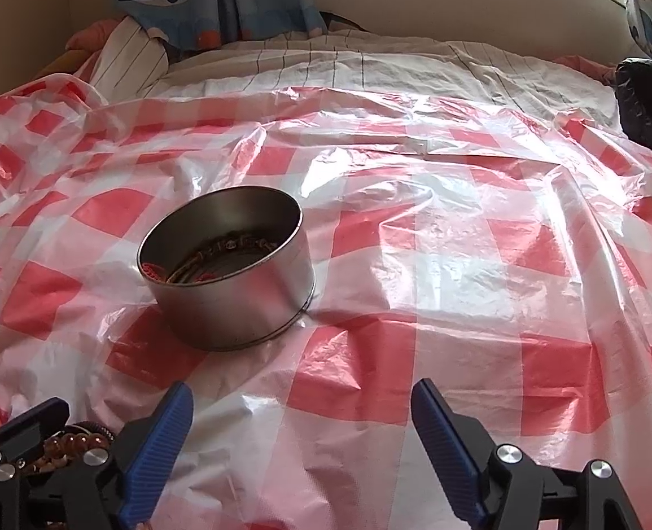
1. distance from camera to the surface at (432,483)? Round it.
0.12 metres
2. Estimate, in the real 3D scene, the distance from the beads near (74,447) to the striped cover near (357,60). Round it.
0.72 metres
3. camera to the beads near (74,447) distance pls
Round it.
0.11 metres
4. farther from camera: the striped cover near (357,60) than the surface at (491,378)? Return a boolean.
True
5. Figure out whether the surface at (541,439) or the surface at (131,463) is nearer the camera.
The surface at (131,463)
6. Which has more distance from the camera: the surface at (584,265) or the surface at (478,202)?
The surface at (478,202)
